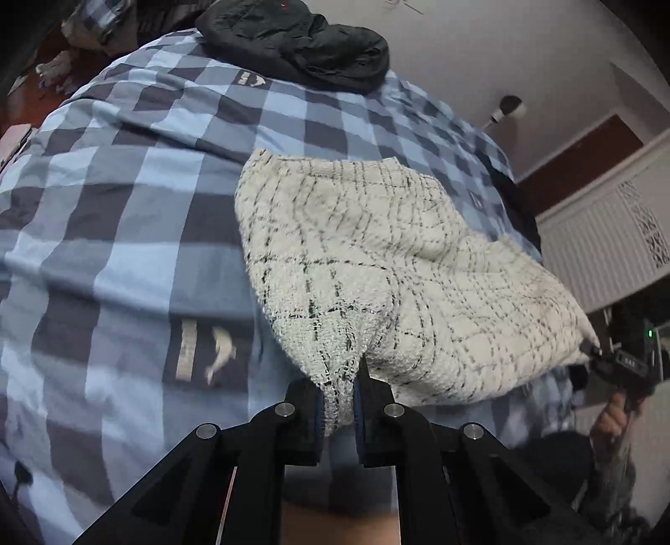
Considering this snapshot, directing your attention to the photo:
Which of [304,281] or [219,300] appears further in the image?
[219,300]

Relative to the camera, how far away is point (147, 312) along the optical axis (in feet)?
0.58

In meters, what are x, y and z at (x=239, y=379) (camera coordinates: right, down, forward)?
(-0.088, 0.078, 0.205)

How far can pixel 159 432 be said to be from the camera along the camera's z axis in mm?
150

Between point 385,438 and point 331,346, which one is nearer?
point 385,438

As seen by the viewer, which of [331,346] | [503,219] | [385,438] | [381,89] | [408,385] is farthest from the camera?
[503,219]

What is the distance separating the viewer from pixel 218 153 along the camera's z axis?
274 millimetres

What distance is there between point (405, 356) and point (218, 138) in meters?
0.35

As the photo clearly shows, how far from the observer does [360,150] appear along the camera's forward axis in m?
0.42

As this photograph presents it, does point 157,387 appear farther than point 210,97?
No

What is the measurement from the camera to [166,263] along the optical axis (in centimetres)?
20.8

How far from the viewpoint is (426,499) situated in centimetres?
4.3

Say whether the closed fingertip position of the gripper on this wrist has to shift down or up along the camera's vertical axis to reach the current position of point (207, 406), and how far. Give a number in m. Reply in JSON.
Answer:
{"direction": "down", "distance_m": 0.063}

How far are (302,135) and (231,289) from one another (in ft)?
0.95

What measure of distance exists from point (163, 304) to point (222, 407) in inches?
4.01

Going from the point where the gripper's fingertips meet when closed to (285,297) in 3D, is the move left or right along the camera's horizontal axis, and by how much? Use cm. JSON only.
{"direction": "left", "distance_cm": 2.6}

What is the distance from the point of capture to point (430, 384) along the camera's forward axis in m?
0.16

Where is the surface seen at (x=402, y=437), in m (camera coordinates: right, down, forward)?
(0.018, 0.043, 0.066)

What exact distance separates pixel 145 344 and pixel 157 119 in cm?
31.9

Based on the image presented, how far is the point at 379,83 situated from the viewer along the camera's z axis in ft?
1.87

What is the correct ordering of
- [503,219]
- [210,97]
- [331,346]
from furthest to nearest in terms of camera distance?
[503,219] > [210,97] > [331,346]

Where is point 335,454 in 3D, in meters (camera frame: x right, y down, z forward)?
(-0.005, 0.163, 0.221)

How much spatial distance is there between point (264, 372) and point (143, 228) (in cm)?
19.4

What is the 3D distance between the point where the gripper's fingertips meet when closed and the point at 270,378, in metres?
0.12

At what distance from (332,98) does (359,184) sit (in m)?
0.42

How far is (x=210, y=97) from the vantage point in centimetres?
29.4

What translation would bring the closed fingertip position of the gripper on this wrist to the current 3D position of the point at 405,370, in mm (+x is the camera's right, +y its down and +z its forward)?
(41, 15, 21)
